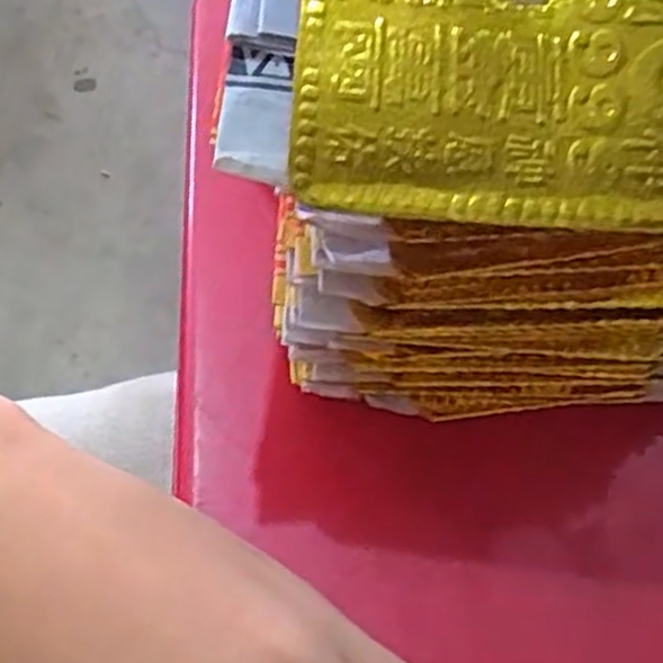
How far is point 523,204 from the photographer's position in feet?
0.579

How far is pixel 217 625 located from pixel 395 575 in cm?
7.4

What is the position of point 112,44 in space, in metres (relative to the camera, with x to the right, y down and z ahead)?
(-0.299, -0.391, 1.152)

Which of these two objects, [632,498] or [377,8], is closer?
[377,8]

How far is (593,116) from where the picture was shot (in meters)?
0.180

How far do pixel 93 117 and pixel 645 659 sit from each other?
3.307 feet

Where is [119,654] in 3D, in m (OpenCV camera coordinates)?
(-0.039, 0.060, 0.155)

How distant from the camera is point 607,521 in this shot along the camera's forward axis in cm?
24.2

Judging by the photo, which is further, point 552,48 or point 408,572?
point 408,572

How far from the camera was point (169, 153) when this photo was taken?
1.039m

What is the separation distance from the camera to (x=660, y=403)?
0.260 m

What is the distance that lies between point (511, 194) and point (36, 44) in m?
1.119

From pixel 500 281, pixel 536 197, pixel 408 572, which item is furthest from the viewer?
pixel 408 572

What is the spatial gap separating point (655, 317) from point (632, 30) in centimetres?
7.2

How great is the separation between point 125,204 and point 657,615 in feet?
2.635

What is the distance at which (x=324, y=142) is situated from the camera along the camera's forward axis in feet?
0.584

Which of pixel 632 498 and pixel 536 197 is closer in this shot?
pixel 536 197

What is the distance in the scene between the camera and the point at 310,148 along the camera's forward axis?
178 millimetres

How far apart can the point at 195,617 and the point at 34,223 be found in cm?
84.3

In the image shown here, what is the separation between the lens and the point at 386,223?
18.6cm

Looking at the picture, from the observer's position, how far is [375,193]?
0.177 metres

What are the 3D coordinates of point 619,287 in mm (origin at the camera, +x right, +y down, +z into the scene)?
(70, -11, 207)

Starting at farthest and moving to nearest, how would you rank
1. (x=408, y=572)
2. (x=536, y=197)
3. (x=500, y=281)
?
(x=408, y=572) → (x=500, y=281) → (x=536, y=197)
